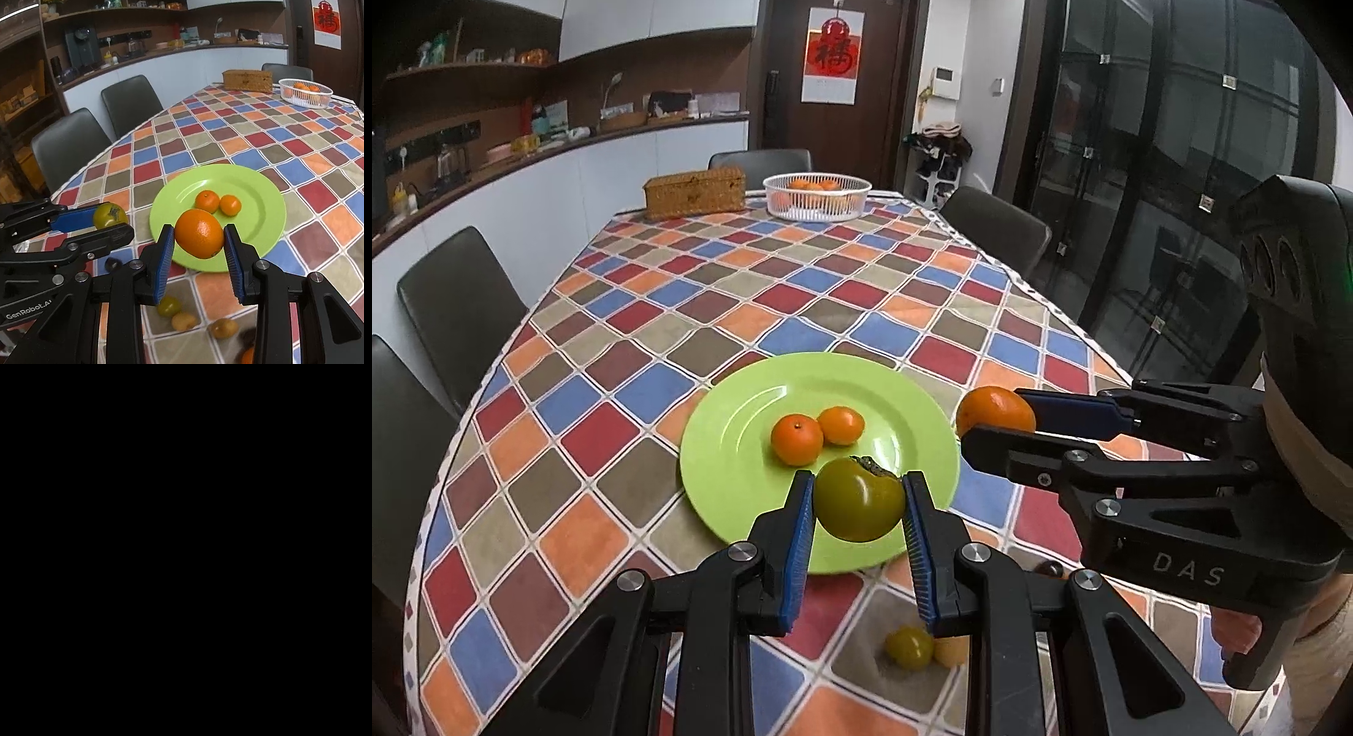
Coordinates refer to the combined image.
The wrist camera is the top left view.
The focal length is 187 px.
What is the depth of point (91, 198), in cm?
37.8
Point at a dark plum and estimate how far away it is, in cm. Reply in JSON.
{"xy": [113, 263], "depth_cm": 23.1}
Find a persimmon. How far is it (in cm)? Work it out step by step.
Location: (207, 201)
Edges: (196, 196), (218, 205)
Apparent size = √((218 - 196)² + (205 - 196)²) = 24 px
Real size ≈ 3.7 cm
Depth = focal length × real size / apparent size = 187 × 3.7 / 24 = 28.8 cm
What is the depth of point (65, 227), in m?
0.12
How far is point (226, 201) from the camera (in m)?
0.29
